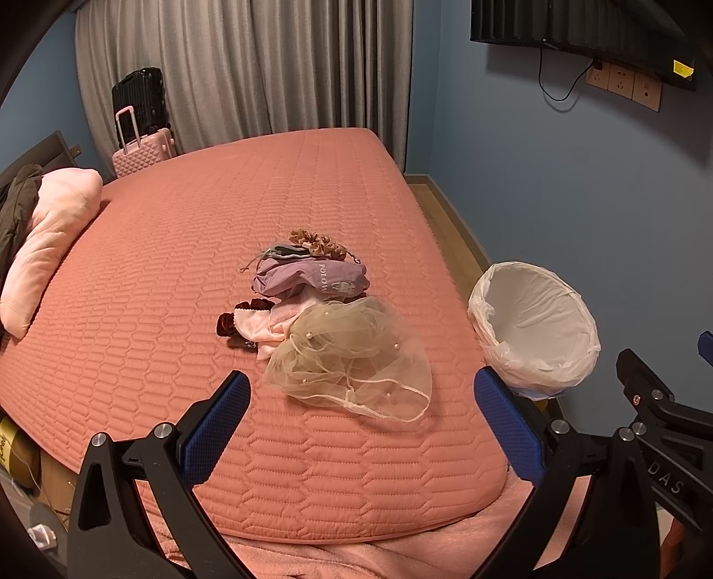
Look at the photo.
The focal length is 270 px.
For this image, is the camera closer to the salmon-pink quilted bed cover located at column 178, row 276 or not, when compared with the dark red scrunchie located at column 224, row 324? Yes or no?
no
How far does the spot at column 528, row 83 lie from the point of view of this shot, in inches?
24.0 in
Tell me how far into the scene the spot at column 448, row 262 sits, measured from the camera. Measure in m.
1.263 m
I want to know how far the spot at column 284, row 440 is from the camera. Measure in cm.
26.8 cm
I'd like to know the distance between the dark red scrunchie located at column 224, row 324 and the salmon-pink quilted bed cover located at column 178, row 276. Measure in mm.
231 mm
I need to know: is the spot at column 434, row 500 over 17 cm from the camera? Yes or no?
yes
